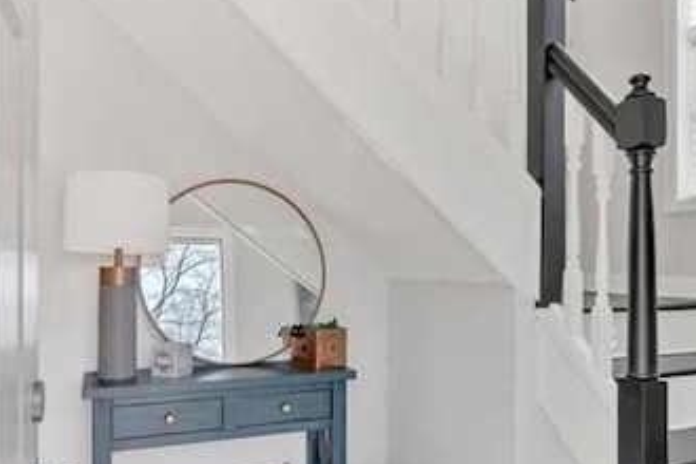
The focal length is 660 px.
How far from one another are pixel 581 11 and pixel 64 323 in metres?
2.65

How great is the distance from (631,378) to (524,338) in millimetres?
385

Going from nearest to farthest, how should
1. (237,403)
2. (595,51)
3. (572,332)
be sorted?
(572,332)
(237,403)
(595,51)

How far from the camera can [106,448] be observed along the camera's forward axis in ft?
6.62

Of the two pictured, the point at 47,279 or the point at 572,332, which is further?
the point at 47,279

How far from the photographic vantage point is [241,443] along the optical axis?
246 cm

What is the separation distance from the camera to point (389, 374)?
104 inches

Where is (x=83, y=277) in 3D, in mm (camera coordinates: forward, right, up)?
(2281, -910, -161)

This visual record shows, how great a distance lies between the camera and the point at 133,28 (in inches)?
87.7

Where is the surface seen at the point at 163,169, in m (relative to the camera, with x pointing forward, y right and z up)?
(2.39, -0.66, 0.22)

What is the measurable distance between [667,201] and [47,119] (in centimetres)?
241

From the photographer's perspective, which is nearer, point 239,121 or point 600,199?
point 600,199

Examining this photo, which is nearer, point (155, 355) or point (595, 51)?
point (155, 355)

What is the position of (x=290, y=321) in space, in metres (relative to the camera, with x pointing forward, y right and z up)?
(2.52, -0.22, -0.35)

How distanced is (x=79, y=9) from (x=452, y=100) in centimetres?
134

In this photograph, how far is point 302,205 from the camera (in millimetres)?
2576

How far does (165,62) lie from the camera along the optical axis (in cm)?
233

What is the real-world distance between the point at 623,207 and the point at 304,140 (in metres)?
1.61

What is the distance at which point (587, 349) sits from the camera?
1742mm

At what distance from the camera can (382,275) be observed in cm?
268

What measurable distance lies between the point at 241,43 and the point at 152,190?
1.81 ft

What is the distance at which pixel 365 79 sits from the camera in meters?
1.77

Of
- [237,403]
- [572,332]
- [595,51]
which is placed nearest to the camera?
[572,332]
